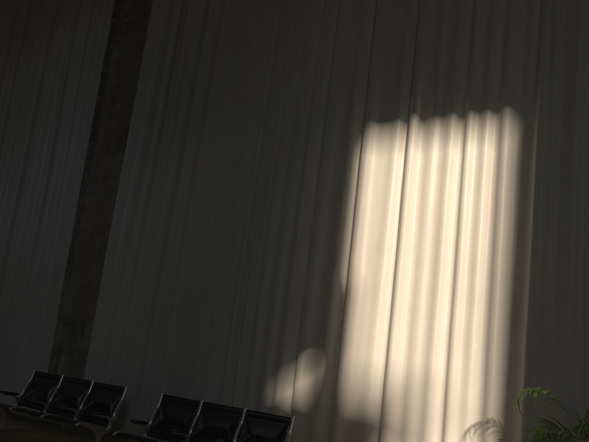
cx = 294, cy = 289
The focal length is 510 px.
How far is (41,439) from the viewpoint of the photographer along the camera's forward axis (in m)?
6.59

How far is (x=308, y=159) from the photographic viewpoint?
21.6 ft

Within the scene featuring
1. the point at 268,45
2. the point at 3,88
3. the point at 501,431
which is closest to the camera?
the point at 501,431

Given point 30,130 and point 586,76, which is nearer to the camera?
point 586,76

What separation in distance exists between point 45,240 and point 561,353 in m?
8.03

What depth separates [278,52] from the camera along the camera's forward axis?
7.23 meters

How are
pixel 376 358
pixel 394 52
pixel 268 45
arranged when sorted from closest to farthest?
pixel 376 358
pixel 394 52
pixel 268 45

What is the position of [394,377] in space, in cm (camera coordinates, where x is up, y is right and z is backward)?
(-97, 111, -558)

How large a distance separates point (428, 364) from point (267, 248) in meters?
2.53

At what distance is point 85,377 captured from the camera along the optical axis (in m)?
7.75

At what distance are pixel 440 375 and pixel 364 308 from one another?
3.73ft

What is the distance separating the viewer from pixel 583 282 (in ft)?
16.3

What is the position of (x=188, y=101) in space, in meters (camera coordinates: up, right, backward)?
(2.89, -1.63, -7.76)

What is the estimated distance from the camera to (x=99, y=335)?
25.6 ft

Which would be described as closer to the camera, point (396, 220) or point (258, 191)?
point (396, 220)

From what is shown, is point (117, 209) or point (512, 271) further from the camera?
point (117, 209)

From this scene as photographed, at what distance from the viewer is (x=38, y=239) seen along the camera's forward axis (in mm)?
8871

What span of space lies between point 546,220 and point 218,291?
409cm

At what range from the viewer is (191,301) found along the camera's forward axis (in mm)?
7083

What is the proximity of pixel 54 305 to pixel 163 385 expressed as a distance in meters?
2.74

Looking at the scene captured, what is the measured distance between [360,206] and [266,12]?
3.53 metres

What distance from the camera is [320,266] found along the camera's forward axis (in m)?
6.27

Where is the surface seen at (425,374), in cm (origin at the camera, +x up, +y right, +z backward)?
(-92, 142, -546)
